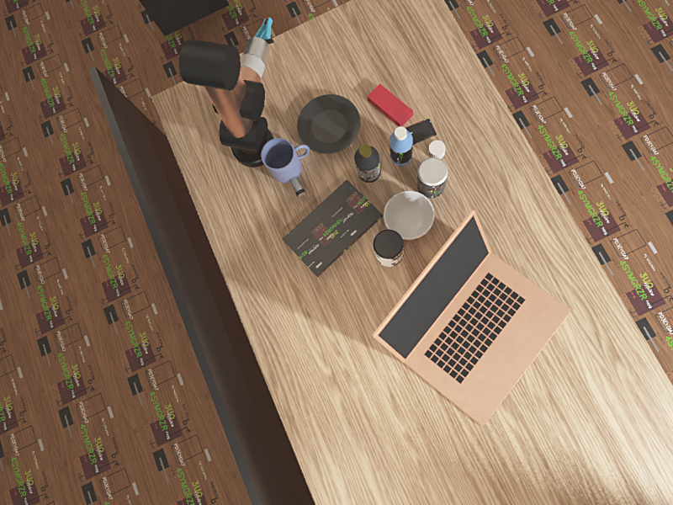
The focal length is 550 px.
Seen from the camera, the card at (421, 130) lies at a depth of 5.0 ft.
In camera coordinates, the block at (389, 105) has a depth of 4.9 ft.
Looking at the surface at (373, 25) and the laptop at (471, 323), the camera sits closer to the laptop at (471, 323).
